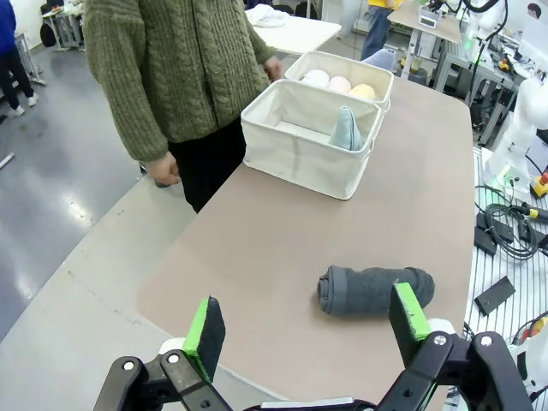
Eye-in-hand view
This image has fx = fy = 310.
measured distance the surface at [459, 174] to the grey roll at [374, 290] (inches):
20.5
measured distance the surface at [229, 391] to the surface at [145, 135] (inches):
42.0
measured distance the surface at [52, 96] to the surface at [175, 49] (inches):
127.7
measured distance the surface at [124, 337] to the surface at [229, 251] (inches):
42.0
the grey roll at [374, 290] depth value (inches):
18.6
